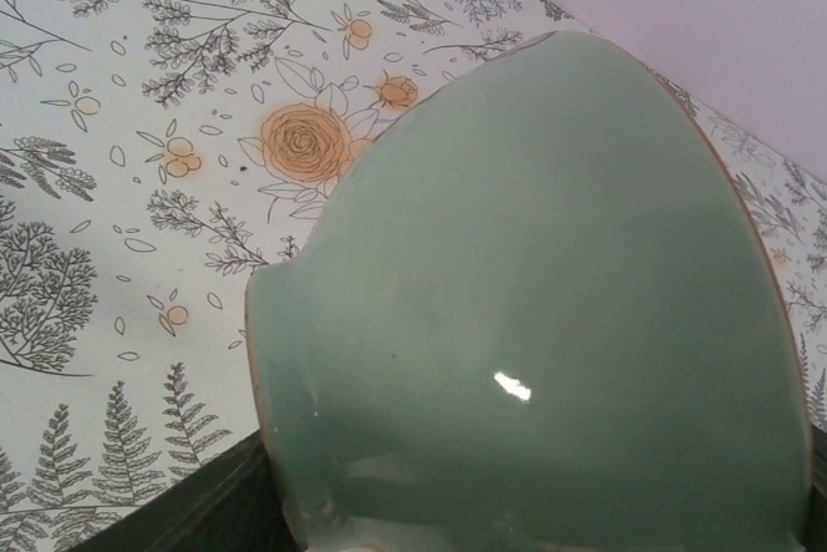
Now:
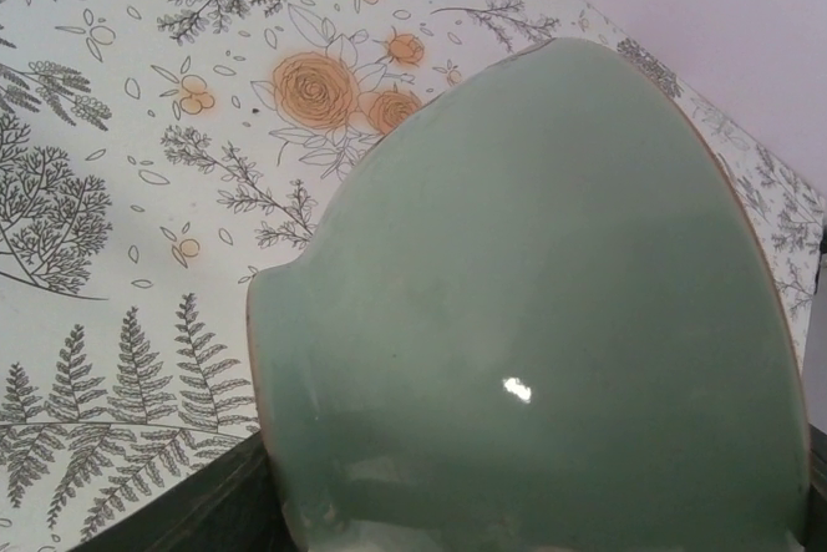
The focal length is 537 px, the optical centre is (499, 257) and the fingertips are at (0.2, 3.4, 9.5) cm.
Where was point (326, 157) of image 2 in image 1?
[318, 210]
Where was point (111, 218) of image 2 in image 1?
[97, 290]
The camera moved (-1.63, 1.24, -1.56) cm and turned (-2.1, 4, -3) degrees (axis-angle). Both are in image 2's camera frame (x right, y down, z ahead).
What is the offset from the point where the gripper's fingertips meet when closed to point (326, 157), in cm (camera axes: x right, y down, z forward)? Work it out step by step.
In image 1: (318, 210)
Lens distortion: small
Without the rotation = (318, 210) rotated by (2.1, -4, 3) degrees = (278, 178)
Disparity in x = 278 - 326 = -48 px
Pixels from centre = 278 - 499 = -221 px
Depth = (focal length * move right - pixels from centre * move ahead) / disparity = (537 * (-1.63) - (-221) * (-1.56)) / (-48) = (-875.31 - 344.76) / (-48) = -1220.07 / (-48) = 25.4 cm
Right of the camera = (x - centre x) * depth / focal length = (326 - 499) * 25.4 / 537 = -8.2 cm
Down from the camera = (y - centre y) * depth / focal length = (157 - 257) * 25.4 / 537 = -4.7 cm
Offset = (right, down, depth) - fingertips = (-8.2, -4.7, 25.4) - (0.2, 3.4, 9.5) = (-8.4, -8.1, 15.9) cm
Between the fingers? no
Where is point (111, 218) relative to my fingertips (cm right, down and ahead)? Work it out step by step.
In image 1: (97, 290)
Lens distortion: small
Without the rotation = (97, 290) rotated by (2.1, -4, 3) degrees = (35, 248)
Disparity in x = 35 - 111 = -76 px
Pixels from centre = 35 - 499 = -464 px
Depth = (focal length * move right - pixels from centre * move ahead) / disparity = (537 * (-1.63) - (-464) * (-1.56)) / (-76) = (-875.31 - 723.84) / (-76) = -1599.15 / (-76) = 21.0 cm
Right of the camera: about -15.4 cm
Down from the camera: about -1.6 cm
Offset = (right, down, depth) - fingertips = (-15.4, -1.6, 21.0) - (0.2, 3.4, 9.5) = (-15.6, -5.0, 11.5) cm
Between the fingers? no
